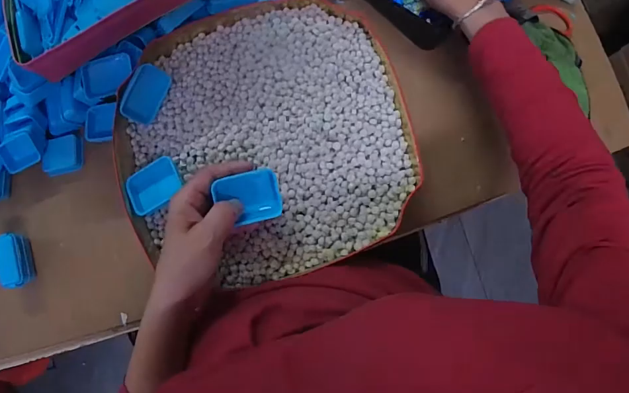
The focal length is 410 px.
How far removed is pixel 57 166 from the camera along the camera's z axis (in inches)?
16.56

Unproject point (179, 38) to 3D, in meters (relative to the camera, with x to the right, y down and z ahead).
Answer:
(-0.160, -0.172, 0.419)

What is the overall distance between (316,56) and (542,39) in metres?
0.314

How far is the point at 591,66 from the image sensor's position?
1.541ft

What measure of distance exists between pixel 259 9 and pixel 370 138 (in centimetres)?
19.6

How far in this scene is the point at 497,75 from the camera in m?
0.346

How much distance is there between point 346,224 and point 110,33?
1.030ft

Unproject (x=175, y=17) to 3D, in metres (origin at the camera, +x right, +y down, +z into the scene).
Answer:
(-0.161, -0.189, 0.398)

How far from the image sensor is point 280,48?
413 millimetres

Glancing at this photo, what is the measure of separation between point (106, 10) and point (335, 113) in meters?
0.264

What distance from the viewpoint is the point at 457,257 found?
119.7cm

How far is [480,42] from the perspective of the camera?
35.7cm

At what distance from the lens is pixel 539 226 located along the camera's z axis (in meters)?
0.303

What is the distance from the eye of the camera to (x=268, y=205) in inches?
14.24

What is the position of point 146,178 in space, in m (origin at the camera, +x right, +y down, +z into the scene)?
(-0.174, -0.016, 0.393)

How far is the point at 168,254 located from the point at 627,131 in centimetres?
61.7

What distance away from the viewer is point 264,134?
41.1 centimetres
